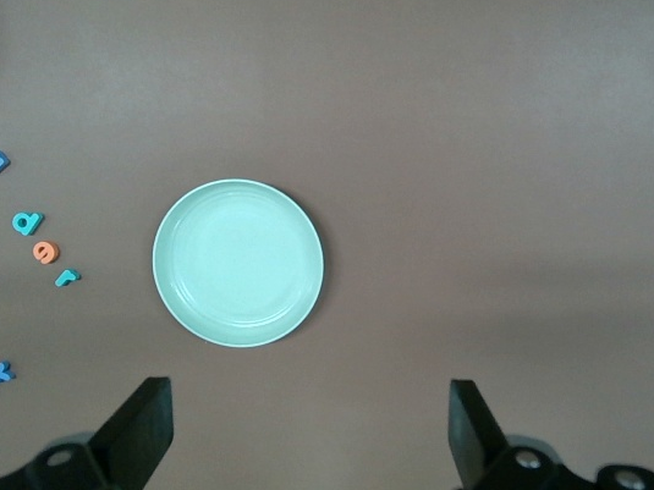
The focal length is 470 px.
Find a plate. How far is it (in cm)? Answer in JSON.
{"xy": [238, 262], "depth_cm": 56.5}
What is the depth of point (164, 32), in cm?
53.5
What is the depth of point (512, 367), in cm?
58.1
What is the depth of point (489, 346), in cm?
57.8
